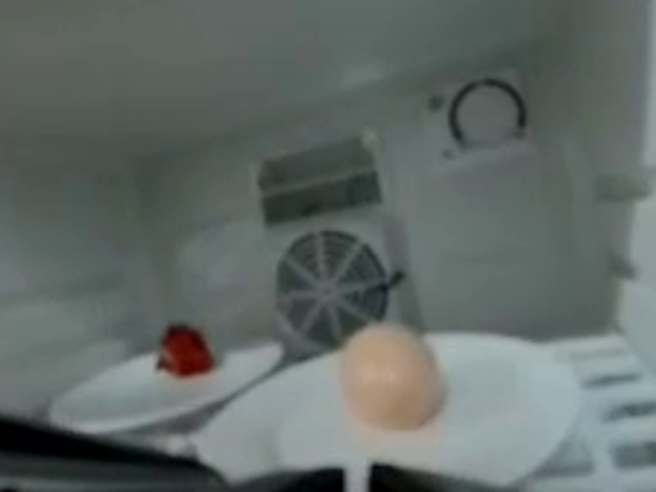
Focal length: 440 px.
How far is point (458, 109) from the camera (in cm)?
25.9
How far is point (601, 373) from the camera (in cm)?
17.9
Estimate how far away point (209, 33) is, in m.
0.174
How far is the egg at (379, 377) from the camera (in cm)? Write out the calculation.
Real size ≈ 4.1 cm
Edge pixels: (341, 377), (443, 377)
Size in pixels = 443 - 341 = 102 px
Depth = focal length · real size / size in pixels = 440 · 4.1 / 102 = 17.7 cm
